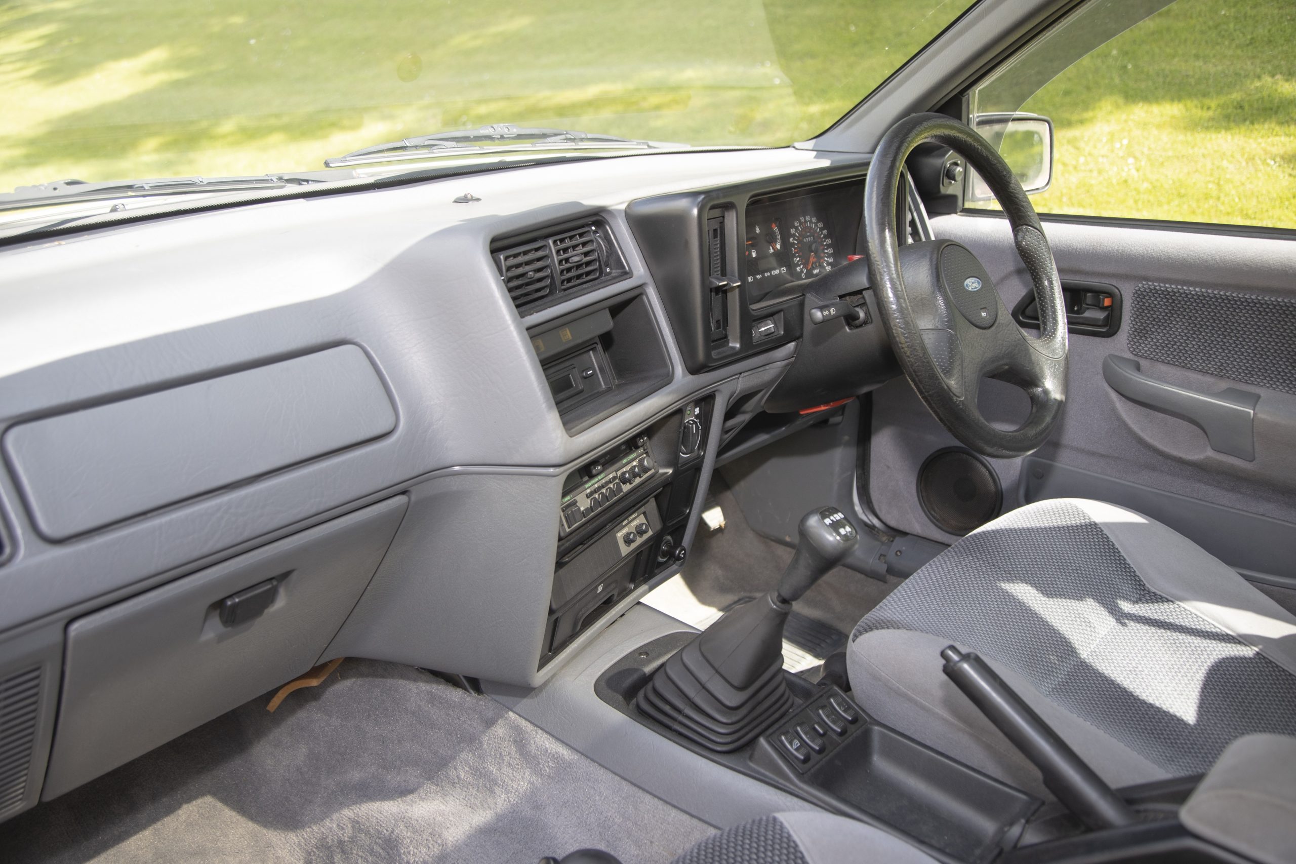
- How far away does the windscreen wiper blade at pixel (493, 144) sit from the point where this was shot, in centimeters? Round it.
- Approximately 152 cm.
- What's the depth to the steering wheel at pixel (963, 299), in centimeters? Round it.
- Approximately 132 cm.
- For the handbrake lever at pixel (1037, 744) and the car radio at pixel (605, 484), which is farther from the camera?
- The car radio.
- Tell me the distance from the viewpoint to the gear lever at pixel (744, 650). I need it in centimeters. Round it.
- Approximately 135 cm.
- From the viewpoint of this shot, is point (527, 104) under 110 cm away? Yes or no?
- No.
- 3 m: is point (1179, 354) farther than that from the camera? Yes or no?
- No.
